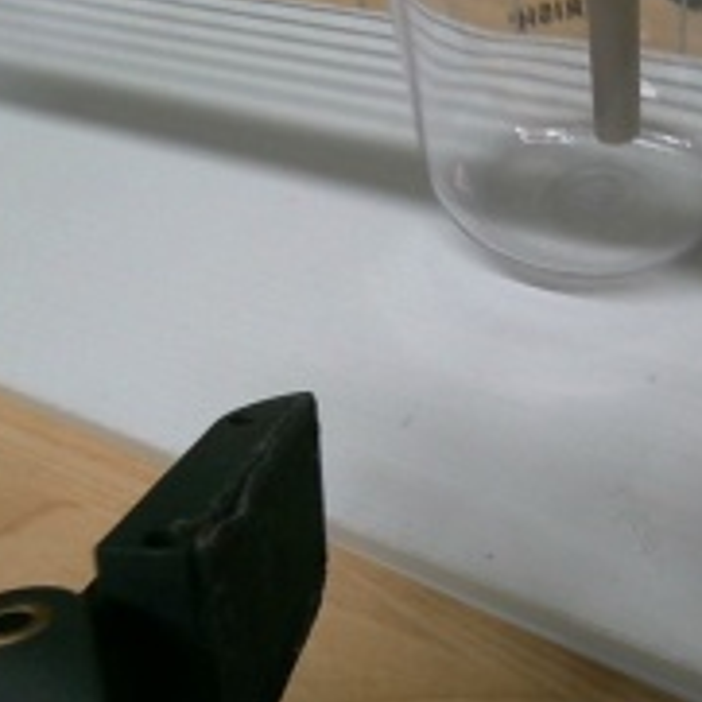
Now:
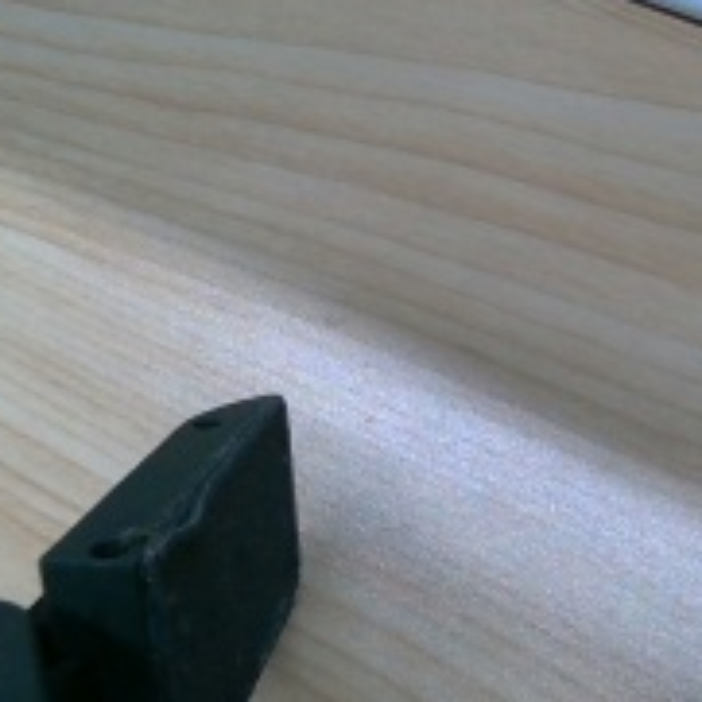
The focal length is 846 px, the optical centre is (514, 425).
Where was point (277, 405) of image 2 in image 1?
on the gripper
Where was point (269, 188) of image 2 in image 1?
out of view
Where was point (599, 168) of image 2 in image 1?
out of view
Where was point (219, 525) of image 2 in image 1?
on the gripper
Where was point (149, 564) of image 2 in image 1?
on the gripper
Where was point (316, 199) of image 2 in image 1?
out of view
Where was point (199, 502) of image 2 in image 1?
on the gripper
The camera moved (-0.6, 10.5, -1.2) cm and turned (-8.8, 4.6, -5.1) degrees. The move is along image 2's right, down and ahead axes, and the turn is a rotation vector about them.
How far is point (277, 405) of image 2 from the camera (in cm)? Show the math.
In image 1: it moves with the camera, so can't triangulate
Estimated depth ≈ 8.6 cm
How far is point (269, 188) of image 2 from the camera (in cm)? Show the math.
In image 1: out of view, so can't triangulate
Estimated depth ≈ 13.4 cm
